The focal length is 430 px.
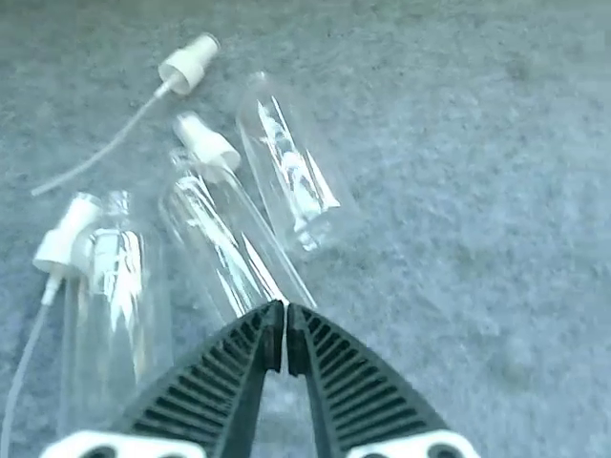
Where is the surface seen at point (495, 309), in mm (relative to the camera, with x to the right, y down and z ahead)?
(85, 38, 206)

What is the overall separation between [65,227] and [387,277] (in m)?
0.161

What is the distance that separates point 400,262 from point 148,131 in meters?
0.170

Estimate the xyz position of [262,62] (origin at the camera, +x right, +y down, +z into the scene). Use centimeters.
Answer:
(-3.7, -11.3, 29.0)

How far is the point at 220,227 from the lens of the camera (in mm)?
228

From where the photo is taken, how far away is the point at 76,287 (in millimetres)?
212

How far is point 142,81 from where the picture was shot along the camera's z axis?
283 mm

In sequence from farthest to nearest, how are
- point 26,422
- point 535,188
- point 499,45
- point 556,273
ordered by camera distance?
point 499,45 → point 535,188 → point 556,273 → point 26,422

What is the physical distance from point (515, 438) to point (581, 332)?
60 millimetres

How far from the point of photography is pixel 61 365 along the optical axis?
19.6 cm

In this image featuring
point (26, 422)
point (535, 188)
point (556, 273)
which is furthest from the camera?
point (535, 188)

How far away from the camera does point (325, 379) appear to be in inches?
3.80

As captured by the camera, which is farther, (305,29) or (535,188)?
(305,29)

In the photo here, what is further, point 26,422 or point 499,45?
point 499,45

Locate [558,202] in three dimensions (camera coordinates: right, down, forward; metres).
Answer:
(0.131, -0.015, 0.234)

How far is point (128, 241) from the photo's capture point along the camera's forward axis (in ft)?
0.683

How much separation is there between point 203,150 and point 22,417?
0.485 feet

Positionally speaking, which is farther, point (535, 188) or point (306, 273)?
point (535, 188)

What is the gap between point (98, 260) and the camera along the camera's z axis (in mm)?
206

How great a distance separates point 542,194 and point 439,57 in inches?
4.64

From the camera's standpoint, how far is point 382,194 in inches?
9.36

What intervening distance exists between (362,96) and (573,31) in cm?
16.5

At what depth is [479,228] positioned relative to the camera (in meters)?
0.227
